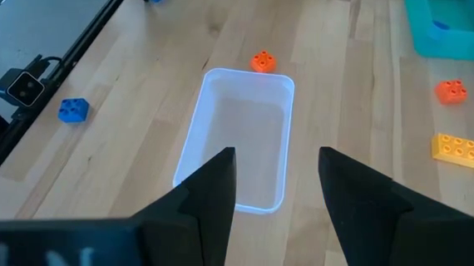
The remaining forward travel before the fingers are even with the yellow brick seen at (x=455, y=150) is 0.24 meters.
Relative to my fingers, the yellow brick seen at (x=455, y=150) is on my right.
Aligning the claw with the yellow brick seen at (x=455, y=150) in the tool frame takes 0.26 meters right and 0.12 meters down.
